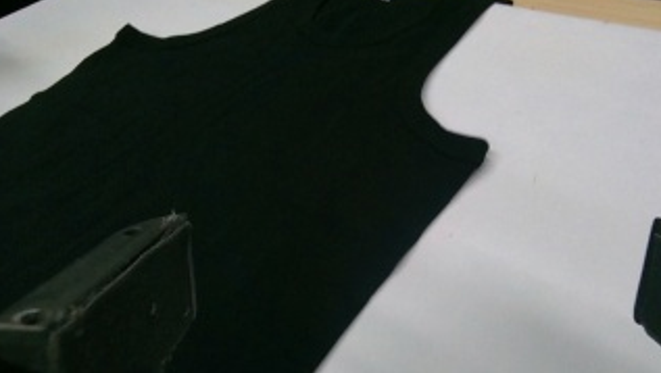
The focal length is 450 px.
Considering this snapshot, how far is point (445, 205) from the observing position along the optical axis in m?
0.239

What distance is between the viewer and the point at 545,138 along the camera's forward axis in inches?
10.24

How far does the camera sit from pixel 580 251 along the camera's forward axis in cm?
20.4

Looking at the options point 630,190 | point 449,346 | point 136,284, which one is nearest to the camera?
point 136,284

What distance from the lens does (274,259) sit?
234 millimetres

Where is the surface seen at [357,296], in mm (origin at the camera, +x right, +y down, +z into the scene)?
(13, 51, 210)

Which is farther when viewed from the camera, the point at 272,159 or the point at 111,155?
the point at 111,155

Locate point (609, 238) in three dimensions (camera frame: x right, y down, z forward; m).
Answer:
(0.134, 0.025, 0.205)

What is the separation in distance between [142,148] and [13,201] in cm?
8.6

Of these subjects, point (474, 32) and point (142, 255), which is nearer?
point (142, 255)

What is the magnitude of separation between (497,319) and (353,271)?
70 millimetres

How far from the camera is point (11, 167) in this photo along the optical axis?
0.340 m

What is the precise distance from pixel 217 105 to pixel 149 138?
2.11 inches

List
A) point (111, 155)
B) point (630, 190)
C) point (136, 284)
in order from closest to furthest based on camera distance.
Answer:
point (136, 284) → point (630, 190) → point (111, 155)

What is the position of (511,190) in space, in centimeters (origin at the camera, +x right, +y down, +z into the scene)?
(9.8, 0.2, 23.8)

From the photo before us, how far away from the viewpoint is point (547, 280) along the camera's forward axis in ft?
0.649

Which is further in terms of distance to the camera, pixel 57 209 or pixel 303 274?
pixel 57 209

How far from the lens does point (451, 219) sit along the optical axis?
23.3 centimetres

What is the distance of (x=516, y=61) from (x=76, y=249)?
12.21 inches

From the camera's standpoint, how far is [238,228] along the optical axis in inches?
10.01

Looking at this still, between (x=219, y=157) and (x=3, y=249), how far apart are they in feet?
0.443

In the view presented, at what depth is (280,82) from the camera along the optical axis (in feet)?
1.154

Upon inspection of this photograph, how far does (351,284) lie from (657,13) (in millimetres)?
370
